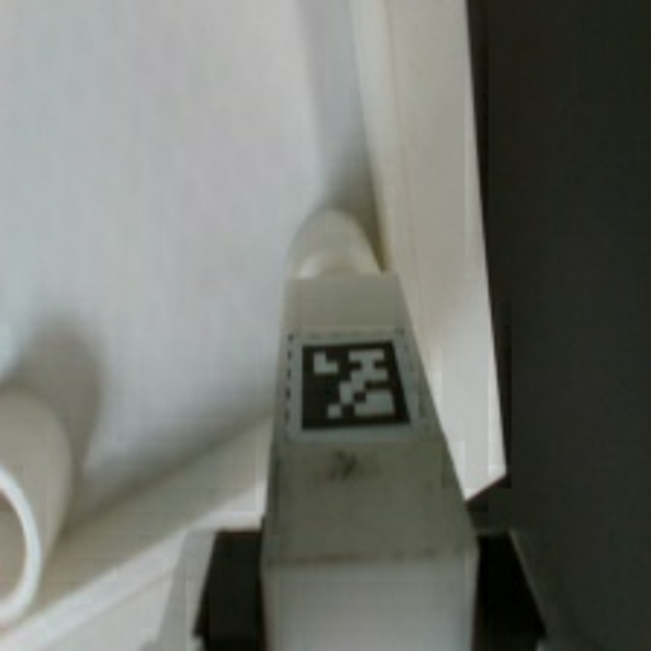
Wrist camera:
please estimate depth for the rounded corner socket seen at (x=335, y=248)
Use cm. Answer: Approximately 13.4 cm
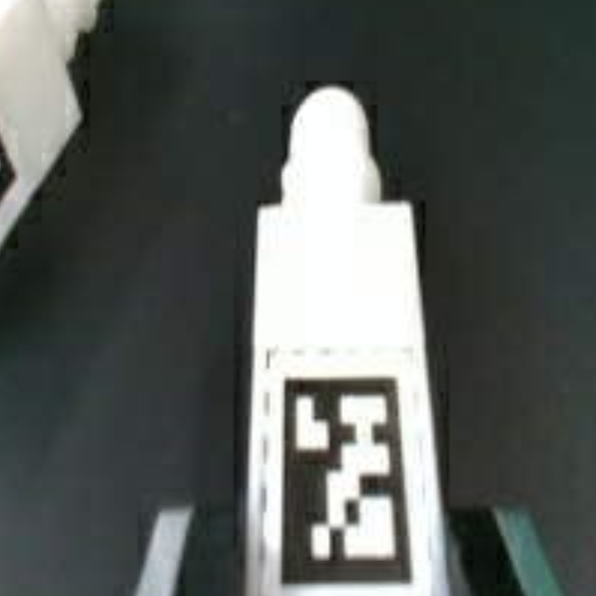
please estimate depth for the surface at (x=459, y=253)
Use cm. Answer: Approximately 12.7 cm
